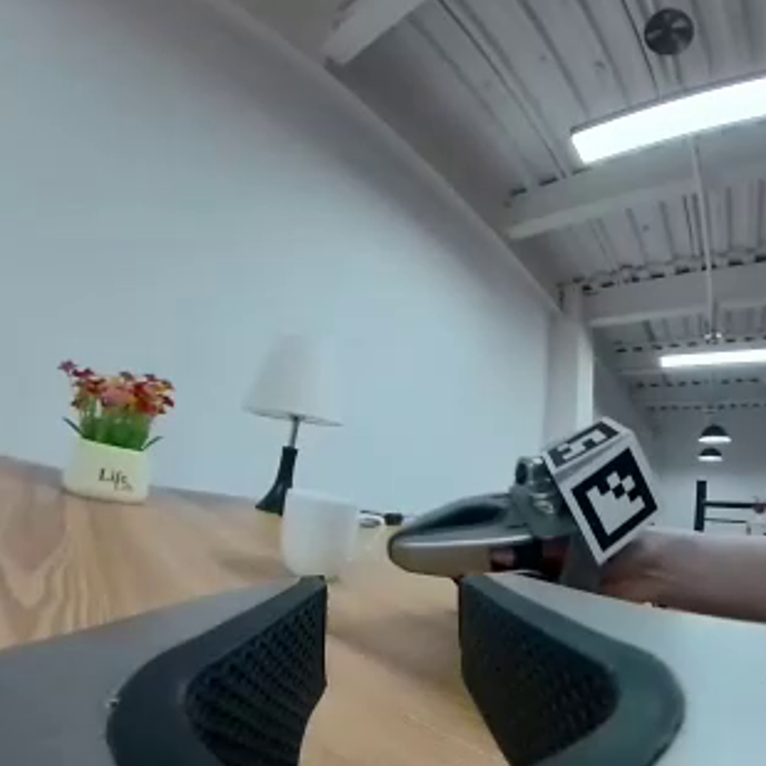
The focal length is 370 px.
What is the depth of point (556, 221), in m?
2.33
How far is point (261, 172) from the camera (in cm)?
135.9
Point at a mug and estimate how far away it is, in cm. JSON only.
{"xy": [318, 534], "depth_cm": 33.9}
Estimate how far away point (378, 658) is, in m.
0.21
